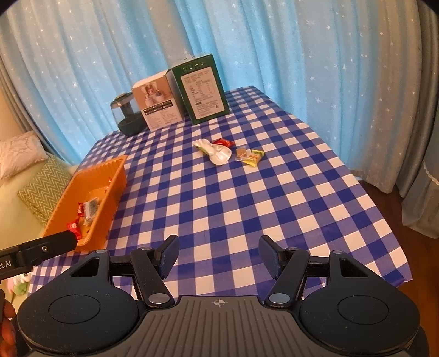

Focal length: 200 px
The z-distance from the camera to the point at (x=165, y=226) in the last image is 37 cm.
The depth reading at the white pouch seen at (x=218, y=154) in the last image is 44 cm.
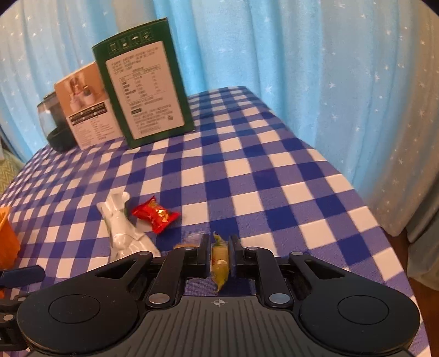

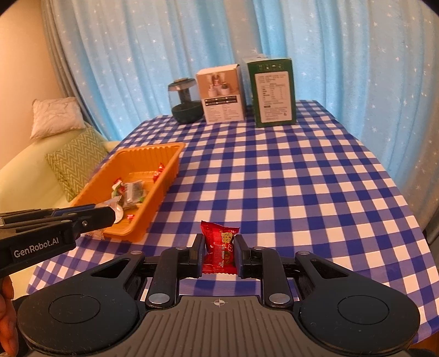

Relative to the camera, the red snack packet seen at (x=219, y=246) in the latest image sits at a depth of 14 cm.
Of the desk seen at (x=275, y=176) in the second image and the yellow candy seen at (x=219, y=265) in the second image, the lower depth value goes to the yellow candy.
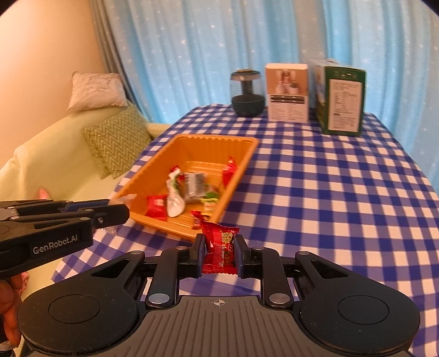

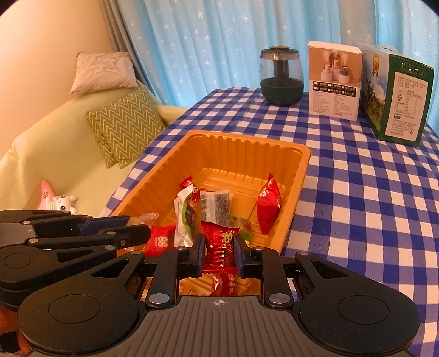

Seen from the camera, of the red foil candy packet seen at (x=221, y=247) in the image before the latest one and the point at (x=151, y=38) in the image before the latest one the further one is the point at (x=151, y=38) in the image before the latest one.
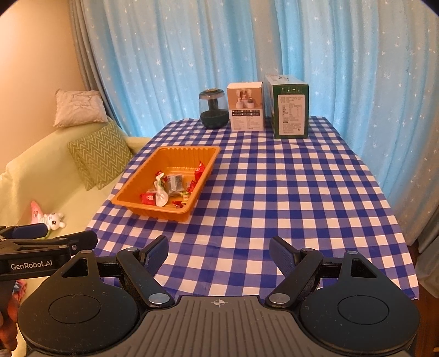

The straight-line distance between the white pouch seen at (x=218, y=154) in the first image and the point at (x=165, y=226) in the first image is 19 cm.
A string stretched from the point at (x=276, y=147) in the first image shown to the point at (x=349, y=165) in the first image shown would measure 94 cm.
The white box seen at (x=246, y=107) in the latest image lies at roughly 74 cm from the camera.
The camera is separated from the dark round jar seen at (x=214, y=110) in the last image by 84 cm.
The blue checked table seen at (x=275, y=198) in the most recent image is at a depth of 48 cm.
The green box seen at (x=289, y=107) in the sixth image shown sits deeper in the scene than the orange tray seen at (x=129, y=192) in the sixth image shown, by 12 cm.
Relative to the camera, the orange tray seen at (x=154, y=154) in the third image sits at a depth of 49 cm.
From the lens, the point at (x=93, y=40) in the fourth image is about 111 cm away.
